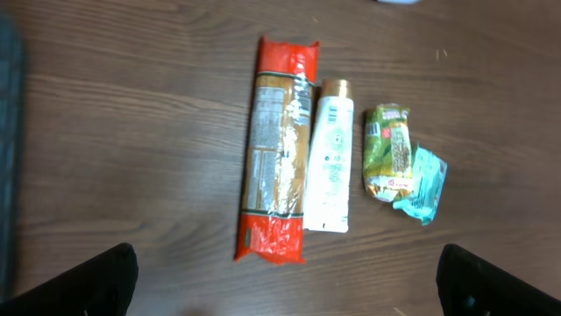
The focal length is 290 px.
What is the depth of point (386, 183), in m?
0.408
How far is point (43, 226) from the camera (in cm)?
31.6
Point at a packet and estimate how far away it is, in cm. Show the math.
Position in the image: (388, 161)
Edges: (384, 105), (389, 201)
Size in the image = √((389 - 384)² + (201 - 105)²) = 96 px
Actual size ≈ 14.1 cm
Depth = focal length × actual size / size in the image = 290 × 14.1 / 96 = 42.6 cm
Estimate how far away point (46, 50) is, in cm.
32.9
